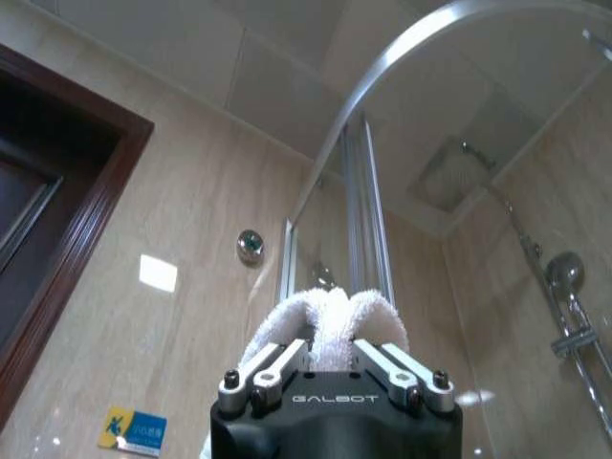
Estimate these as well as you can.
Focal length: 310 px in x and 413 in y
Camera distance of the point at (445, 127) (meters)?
Approx. 1.127 m

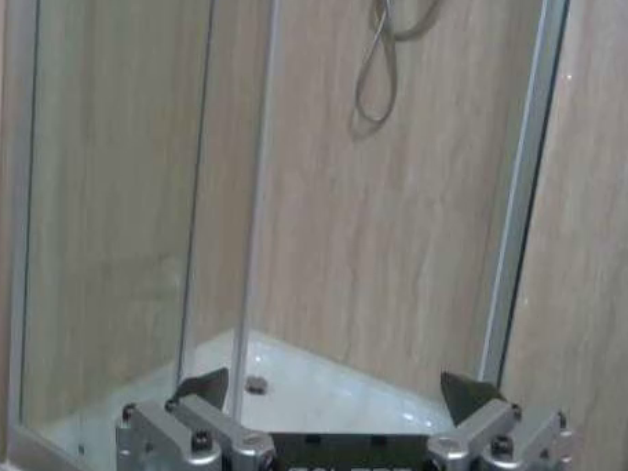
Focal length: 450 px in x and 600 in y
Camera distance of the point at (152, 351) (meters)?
Approx. 0.749 m

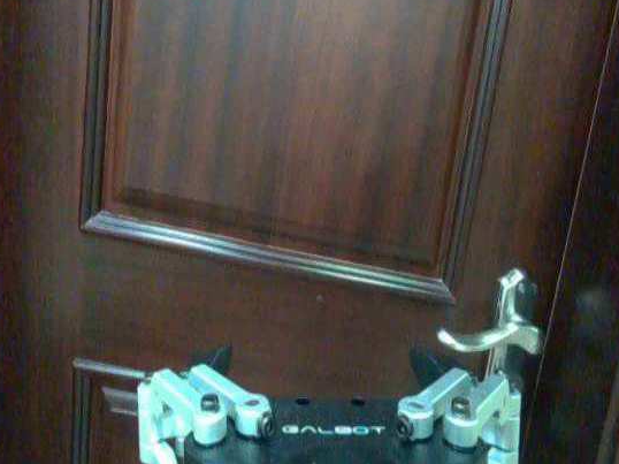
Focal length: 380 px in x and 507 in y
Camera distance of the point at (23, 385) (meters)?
Approx. 0.461 m

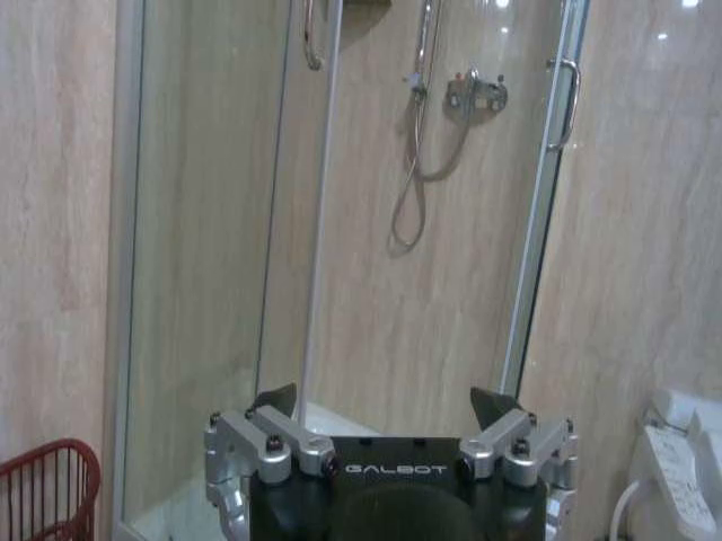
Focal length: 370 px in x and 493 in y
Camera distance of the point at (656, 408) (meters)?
Approx. 1.068 m

